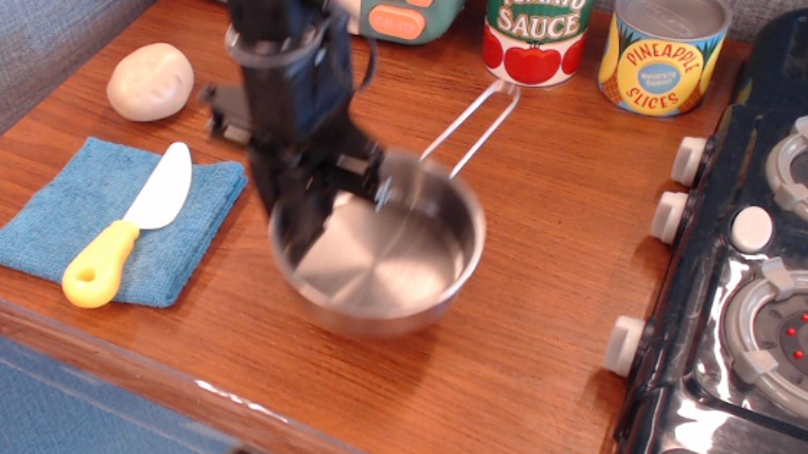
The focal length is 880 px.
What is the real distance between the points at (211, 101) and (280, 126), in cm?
4.7
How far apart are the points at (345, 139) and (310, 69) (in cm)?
3.3
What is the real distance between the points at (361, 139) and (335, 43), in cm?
4.3
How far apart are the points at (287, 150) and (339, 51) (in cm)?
5.4
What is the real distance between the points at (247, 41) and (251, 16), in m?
0.012
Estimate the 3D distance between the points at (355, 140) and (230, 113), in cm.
6.5
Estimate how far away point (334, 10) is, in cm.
37.7
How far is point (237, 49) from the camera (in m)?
0.358
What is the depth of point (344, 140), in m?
0.381
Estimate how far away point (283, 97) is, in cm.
37.1
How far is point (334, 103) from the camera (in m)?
0.397
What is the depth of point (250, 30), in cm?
35.5
